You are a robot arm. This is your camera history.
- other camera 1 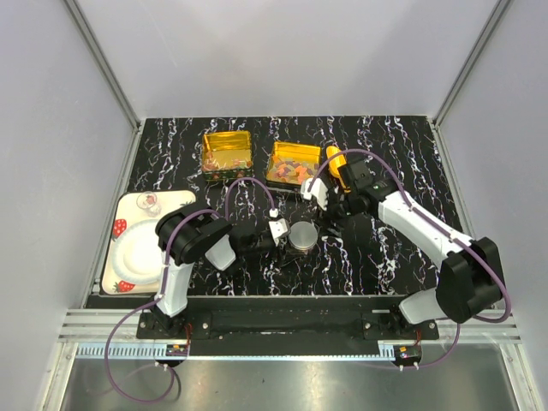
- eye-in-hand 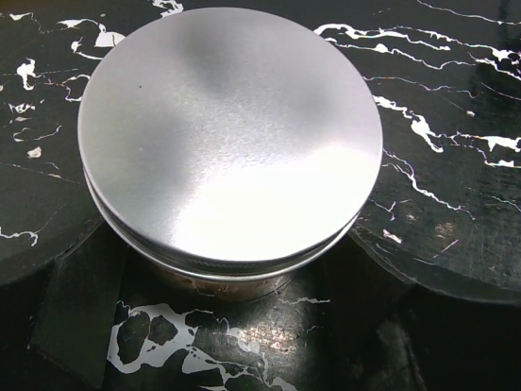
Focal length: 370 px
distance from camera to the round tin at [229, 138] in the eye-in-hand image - 9.5 cm
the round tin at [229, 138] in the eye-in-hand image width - 8.3 cm
